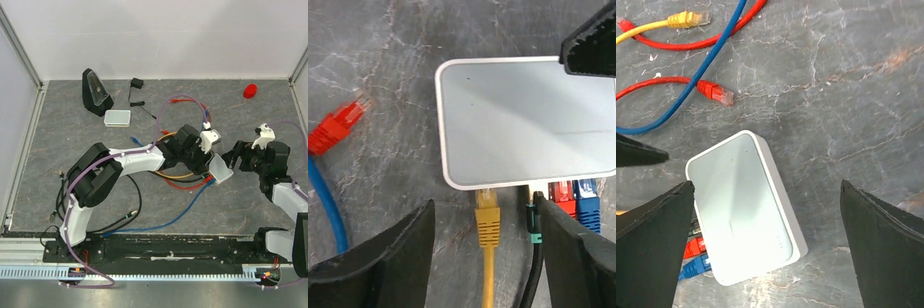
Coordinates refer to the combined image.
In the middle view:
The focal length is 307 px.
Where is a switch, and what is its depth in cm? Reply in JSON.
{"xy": [530, 120], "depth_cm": 16.5}
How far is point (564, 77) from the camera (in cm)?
16.8
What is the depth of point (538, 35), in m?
0.190
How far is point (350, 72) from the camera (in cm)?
17.4
